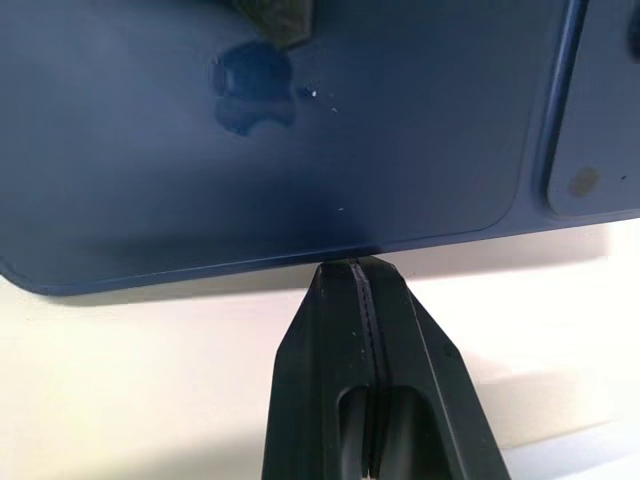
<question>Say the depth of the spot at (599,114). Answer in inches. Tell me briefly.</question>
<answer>In camera coordinates, the spot at (599,114) has a depth of 3.5 in.</answer>
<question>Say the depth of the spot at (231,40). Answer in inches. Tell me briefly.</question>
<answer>In camera coordinates, the spot at (231,40) has a depth of 2.7 in.</answer>
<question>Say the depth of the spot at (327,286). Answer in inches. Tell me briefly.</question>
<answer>In camera coordinates, the spot at (327,286) has a depth of 2.9 in.</answer>
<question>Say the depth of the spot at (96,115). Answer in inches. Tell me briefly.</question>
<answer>In camera coordinates, the spot at (96,115) has a depth of 2.8 in.</answer>
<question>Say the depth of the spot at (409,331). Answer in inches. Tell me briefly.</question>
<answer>In camera coordinates, the spot at (409,331) has a depth of 2.6 in.</answer>
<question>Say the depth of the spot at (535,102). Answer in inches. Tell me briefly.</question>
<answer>In camera coordinates, the spot at (535,102) has a depth of 3.3 in.</answer>
